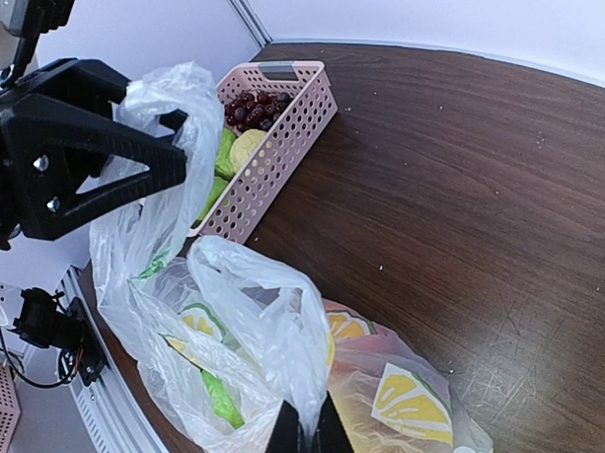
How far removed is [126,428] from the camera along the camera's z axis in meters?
0.367

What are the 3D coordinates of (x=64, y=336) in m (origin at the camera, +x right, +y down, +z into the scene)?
(-0.401, 0.184, 0.445)

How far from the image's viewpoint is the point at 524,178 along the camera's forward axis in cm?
30.9

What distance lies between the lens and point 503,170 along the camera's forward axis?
0.324 metres

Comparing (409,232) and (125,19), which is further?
(125,19)

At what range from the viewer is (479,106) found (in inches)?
14.99

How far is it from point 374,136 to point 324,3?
345 mm

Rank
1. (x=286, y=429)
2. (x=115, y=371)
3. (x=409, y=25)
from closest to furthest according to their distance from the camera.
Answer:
1. (x=286, y=429)
2. (x=115, y=371)
3. (x=409, y=25)

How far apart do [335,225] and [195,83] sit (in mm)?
291

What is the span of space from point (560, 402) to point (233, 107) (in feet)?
1.880

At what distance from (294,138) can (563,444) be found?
45.6cm

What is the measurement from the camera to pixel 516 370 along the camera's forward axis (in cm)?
23.0

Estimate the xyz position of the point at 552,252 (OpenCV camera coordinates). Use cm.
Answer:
(24.2, 2.5, 26.1)

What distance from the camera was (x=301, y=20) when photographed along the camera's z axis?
634 mm

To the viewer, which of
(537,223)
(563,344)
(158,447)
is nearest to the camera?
(563,344)

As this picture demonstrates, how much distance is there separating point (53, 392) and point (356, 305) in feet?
1.989

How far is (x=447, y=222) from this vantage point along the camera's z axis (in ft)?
1.078

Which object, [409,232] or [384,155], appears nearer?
[409,232]

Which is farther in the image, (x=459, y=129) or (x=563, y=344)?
(x=459, y=129)

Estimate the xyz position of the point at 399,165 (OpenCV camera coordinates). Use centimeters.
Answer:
(11.7, -7.4, 39.1)

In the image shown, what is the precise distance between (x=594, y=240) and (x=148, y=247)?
0.375m

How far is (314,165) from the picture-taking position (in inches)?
17.80

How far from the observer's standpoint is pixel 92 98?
13.7 cm
